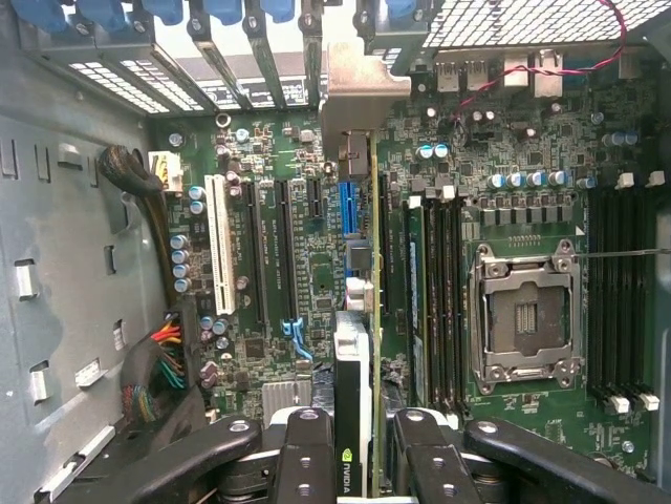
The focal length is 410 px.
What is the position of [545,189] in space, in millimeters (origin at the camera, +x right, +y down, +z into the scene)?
(139, -44, 269)

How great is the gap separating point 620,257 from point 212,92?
0.904 feet

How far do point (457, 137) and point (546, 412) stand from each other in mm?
199

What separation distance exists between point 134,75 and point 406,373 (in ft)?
0.758

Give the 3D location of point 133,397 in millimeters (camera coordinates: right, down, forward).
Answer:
(-99, 69, 202)

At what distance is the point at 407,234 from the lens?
26.5 centimetres

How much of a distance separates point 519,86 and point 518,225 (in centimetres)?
8.6

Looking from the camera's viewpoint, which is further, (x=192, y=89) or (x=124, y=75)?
(x=192, y=89)

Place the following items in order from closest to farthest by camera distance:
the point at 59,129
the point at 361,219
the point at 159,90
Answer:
the point at 59,129
the point at 159,90
the point at 361,219

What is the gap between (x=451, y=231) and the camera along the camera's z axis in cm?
26.7

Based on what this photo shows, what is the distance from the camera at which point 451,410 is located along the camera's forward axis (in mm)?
275

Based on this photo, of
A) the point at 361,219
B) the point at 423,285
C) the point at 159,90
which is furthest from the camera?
the point at 361,219

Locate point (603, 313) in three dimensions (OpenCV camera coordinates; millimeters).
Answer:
(182, 38, 277)

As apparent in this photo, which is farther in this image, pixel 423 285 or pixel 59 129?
pixel 423 285

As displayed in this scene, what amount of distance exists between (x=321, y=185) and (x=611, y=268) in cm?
20.1

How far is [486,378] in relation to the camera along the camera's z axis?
27.6 cm

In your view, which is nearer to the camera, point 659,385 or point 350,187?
point 350,187

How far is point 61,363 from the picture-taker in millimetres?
163

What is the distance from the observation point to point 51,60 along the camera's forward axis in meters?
0.157

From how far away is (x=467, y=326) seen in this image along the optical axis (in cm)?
27.5

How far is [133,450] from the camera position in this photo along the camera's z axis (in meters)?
0.178

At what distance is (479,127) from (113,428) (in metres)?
0.264

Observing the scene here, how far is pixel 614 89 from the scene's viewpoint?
264 mm
